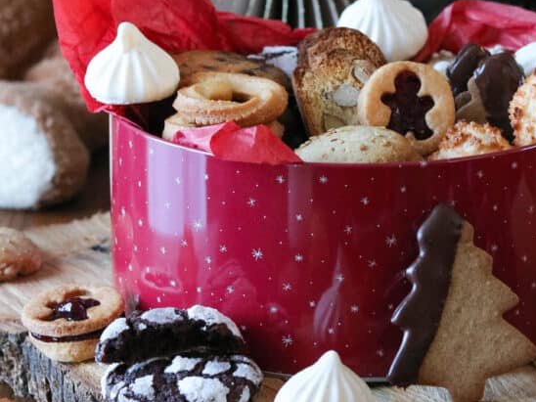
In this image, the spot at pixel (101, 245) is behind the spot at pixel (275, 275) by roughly 156 mm.
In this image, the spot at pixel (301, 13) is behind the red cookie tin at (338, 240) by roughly 290 mm.
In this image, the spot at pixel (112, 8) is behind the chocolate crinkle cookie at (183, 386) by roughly 125 mm.
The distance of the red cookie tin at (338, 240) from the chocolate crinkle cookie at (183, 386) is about 78 mm.
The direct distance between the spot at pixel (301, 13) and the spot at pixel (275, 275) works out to 301 mm.
